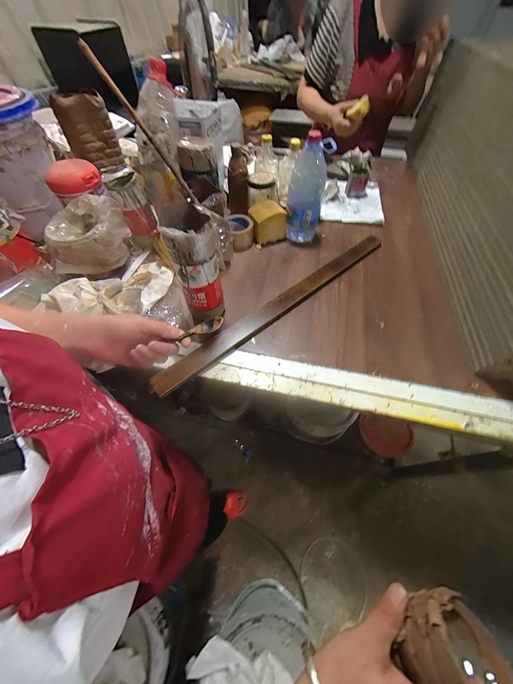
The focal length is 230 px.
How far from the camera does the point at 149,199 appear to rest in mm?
643

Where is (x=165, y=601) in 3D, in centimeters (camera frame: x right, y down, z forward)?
(-29.7, 85.1, 75.4)

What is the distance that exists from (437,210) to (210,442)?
1.343 m

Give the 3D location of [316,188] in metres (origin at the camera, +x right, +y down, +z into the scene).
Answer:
(0.173, -0.440, 0.658)

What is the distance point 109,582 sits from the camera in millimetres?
169

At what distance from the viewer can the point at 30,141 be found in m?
0.630

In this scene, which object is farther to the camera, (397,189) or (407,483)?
(407,483)

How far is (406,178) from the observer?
3.204 ft

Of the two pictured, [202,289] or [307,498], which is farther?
[307,498]

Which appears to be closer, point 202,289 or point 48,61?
point 202,289

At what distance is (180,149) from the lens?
0.588m

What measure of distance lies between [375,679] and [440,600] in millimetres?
83

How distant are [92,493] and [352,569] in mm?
1282

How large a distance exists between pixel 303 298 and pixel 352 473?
0.981 meters

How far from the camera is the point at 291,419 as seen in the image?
3.037 feet

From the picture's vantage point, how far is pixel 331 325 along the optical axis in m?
0.546

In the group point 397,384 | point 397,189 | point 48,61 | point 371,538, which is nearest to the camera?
point 397,384

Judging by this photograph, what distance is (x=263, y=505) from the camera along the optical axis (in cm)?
104.8

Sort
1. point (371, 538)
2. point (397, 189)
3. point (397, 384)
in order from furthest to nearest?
point (371, 538), point (397, 189), point (397, 384)

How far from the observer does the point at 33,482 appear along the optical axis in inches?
6.13

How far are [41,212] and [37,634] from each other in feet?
3.354

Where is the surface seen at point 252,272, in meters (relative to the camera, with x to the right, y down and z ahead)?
(-0.011, -0.201, 0.660)

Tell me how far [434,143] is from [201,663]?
1.726 meters
